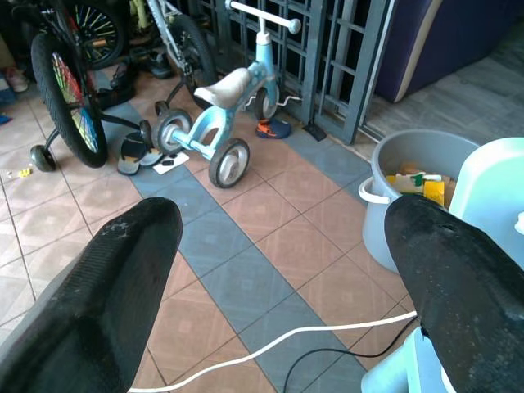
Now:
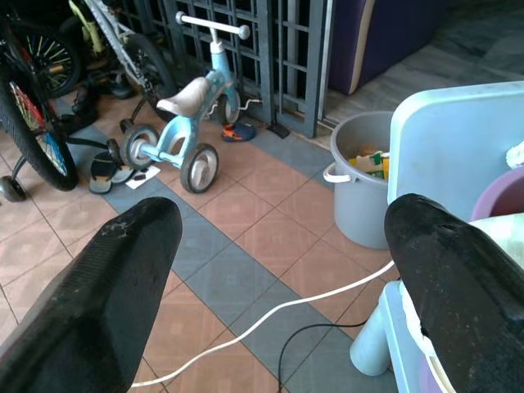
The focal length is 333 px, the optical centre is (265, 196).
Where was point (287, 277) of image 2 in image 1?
[305, 290]
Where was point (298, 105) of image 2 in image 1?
[339, 107]
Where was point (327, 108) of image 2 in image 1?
[369, 114]
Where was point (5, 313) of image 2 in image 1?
[23, 282]
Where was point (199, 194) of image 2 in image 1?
[225, 189]
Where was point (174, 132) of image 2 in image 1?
[208, 121]
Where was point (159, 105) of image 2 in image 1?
[196, 93]
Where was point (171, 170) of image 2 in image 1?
[200, 160]
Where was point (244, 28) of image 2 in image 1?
[295, 22]
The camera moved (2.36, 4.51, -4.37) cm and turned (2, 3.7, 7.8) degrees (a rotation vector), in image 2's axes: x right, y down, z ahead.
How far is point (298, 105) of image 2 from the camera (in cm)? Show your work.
In image 1: (339, 107)
Lens distortion: small
Corrected for the turn = (339, 107) rotated by (-2, -3.7, -7.8) degrees = (305, 113)
Shift in y = 113 - 105 = 8 px, too small to triangulate
Depth by eye ~ 134.9 cm
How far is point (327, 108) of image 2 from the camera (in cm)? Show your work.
In image 1: (369, 114)
Lens distortion: small
Corrected for the turn = (369, 114) rotated by (-2, -3.7, -7.8) degrees = (334, 116)
Shift in y = 116 - 108 = 8 px, too small to triangulate
Depth by eye ~ 146.3 cm
